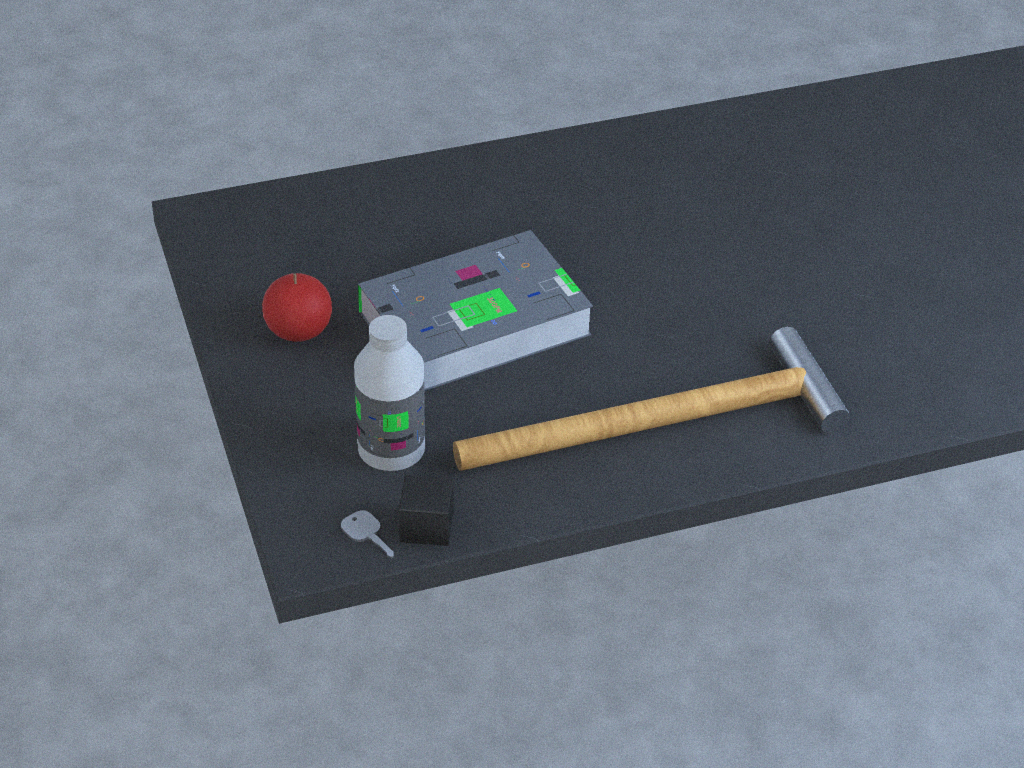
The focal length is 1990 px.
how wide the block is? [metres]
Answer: Approximately 0.04 m
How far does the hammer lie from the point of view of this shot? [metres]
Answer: Approximately 1.68 m
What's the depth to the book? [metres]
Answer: Approximately 1.75 m
